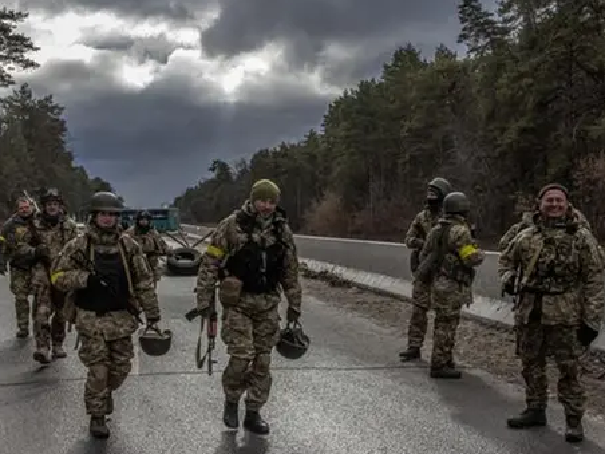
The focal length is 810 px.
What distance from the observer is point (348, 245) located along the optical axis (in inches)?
744

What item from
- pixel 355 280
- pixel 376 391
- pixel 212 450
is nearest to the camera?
pixel 212 450

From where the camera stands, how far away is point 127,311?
6493 mm

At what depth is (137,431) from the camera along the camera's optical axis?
6.04 m

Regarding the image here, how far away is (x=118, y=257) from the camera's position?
21.4 feet

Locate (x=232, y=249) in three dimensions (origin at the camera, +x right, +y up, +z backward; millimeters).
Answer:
(-562, -182, -6446)

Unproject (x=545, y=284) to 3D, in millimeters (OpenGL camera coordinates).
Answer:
(1852, -439, -6202)

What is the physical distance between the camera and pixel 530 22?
41485 millimetres

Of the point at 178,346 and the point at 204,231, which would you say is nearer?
the point at 178,346

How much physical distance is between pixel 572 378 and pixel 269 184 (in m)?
2.73

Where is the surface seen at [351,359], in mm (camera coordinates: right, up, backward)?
(547, -1488, -9097)

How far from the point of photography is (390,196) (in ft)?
223

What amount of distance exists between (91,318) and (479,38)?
159 ft

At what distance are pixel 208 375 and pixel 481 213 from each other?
134 feet

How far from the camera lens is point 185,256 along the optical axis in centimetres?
2135

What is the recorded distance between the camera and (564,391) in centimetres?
599

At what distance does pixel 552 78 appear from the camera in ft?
132

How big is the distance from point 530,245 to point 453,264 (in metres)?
2.36

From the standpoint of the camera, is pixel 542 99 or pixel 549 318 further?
pixel 542 99

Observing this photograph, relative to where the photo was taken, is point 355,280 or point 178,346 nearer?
point 178,346

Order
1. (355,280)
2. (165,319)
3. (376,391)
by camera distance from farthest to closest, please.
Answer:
(355,280)
(165,319)
(376,391)

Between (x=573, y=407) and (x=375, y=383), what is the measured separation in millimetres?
2216

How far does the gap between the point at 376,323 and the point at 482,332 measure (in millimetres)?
1854
